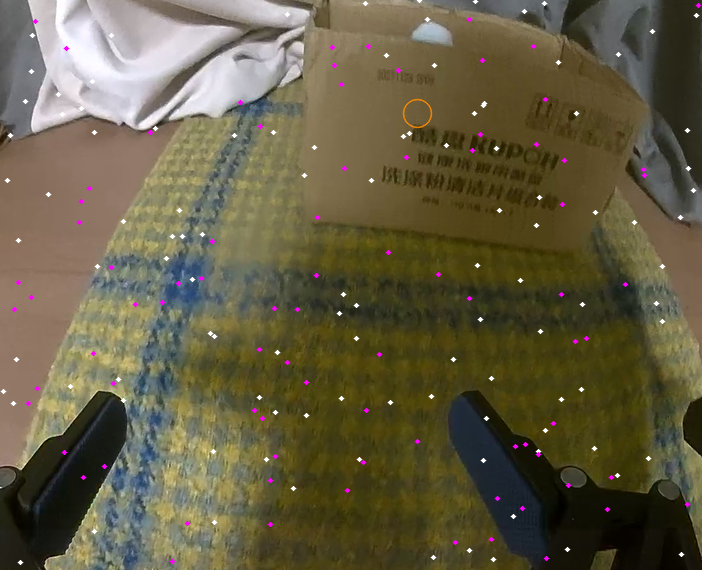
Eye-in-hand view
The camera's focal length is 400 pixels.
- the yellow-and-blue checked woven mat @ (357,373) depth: 23 centimetres
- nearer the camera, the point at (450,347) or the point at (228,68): the point at (450,347)
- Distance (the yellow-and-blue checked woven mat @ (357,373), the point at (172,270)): 15 centimetres
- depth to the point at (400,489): 19 centimetres
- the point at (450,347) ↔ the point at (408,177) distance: 12 centimetres
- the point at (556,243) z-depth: 29 centimetres
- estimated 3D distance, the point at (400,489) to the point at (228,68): 45 centimetres
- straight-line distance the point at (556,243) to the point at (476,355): 13 centimetres
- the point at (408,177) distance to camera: 26 centimetres
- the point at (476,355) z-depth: 24 centimetres
